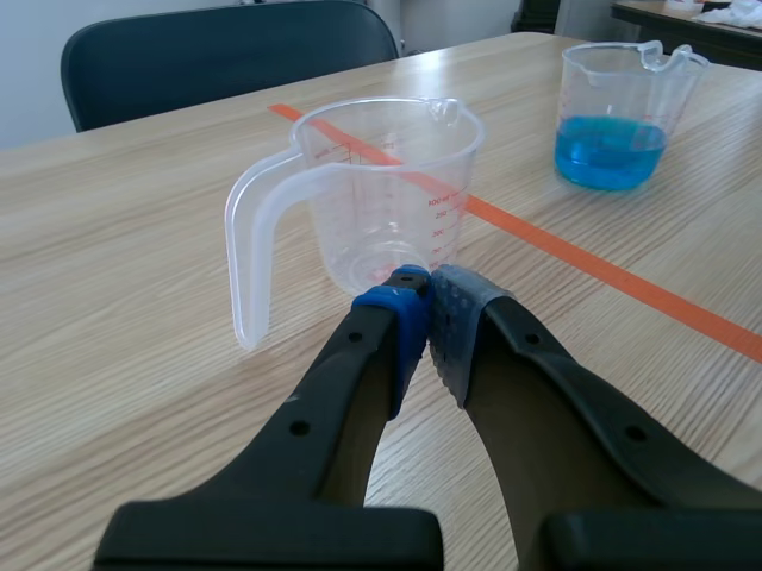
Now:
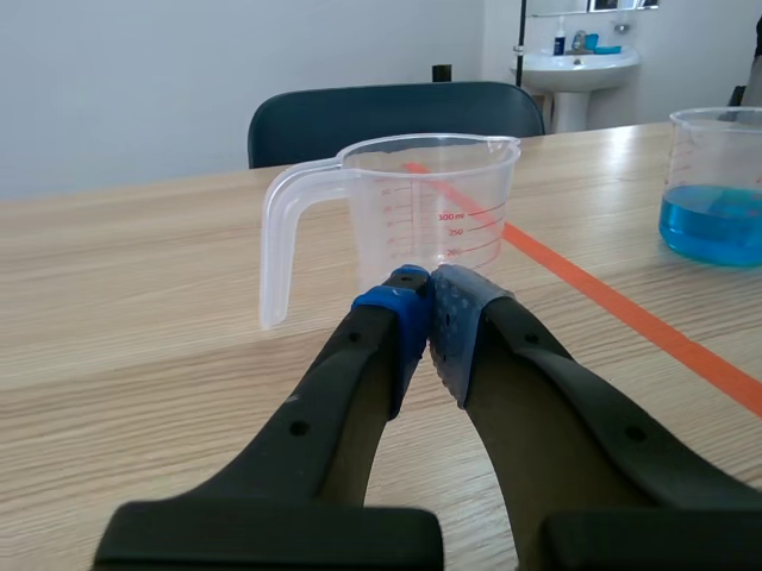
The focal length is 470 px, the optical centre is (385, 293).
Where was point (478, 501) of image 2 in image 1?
hidden
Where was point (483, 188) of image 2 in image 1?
[463, 168]
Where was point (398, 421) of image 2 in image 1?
[434, 413]
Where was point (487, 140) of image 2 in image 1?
[430, 105]
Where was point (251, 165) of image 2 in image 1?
[79, 128]
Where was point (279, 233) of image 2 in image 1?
[254, 247]
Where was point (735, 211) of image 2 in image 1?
[625, 145]
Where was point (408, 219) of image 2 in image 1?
[394, 209]
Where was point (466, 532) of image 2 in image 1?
hidden
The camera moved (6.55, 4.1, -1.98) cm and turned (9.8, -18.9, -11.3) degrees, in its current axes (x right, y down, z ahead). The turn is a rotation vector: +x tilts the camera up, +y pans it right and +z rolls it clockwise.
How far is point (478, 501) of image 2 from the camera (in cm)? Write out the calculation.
In image 1: hidden, so can't triangulate
Depth by eye ≈ 16.2 cm
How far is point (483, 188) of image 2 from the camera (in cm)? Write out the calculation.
In image 1: (463, 168)
Lens distortion: small
Without the rotation = (463, 168) rotated by (-9.8, 18.9, 11.3) degrees = (651, 277)
Shift in x = 651 - 483 = 168 px
Pixels from centre = 651 - 385 = 266 px
Depth = (focal length × move right - pixels from centre × move ahead) / shift = (470 × 6.55 - 266 × (-1.98)) / 168 = (3078.5 - (-526.68)) / 168 = 3605.18 / 168 = 21.5 cm
